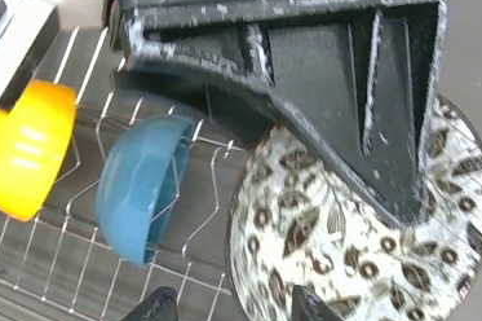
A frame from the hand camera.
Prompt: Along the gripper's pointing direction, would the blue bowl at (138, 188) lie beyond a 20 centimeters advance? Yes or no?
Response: No

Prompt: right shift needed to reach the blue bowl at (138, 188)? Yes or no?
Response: No

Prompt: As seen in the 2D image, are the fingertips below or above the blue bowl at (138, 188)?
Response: Below

